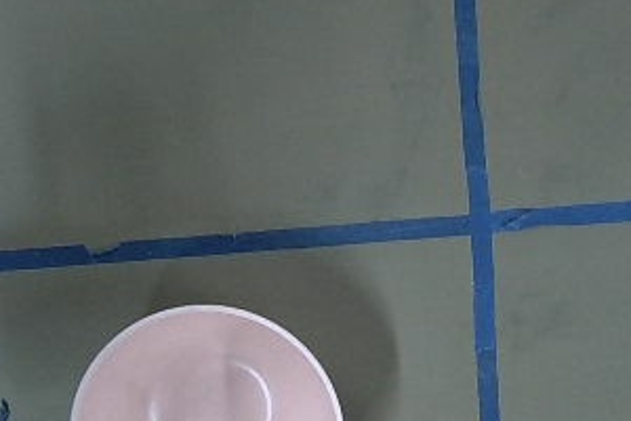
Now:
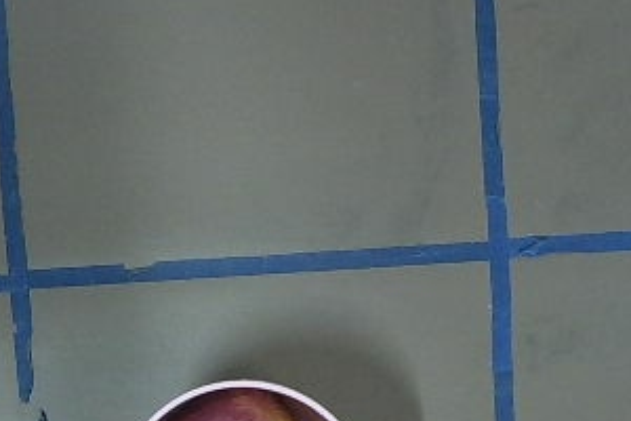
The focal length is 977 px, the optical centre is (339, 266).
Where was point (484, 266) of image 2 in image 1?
[466, 241]
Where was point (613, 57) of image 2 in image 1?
[599, 18]
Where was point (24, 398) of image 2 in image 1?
out of view
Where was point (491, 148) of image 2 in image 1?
[471, 116]
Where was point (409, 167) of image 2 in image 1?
[384, 137]
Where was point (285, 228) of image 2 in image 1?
[254, 204]
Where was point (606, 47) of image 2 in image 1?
[592, 6]
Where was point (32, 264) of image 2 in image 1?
out of view
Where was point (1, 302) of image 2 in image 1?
out of view
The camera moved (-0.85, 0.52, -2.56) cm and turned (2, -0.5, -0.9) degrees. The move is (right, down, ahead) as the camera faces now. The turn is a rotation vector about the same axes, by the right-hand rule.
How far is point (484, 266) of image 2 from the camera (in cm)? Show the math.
In image 1: (466, 241)
Lens distortion: small
Without the rotation = (466, 241) rotated by (-2, 0.5, 0.9) degrees = (475, 277)
Disparity in y = 277 - 266 = 11 px
Pixels from centre = 277 - 266 = 11 px
Depth = (focal length * move down - pixels from centre * move ahead) / disparity = (977 * 0.52 - 11 * (-2.56)) / 11 = (508.04 - (-28.16)) / 11 = 536.2 / 11 = 48.7 cm
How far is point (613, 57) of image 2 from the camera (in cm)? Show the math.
In image 1: (599, 18)
Lens distortion: small
Without the rotation = (599, 18) rotated by (-2, 0.5, 0.9) degrees = (610, 58)
Disparity in x = 610 - 613 = -3 px, too small to triangulate
Depth by eye ~ 47.7 cm
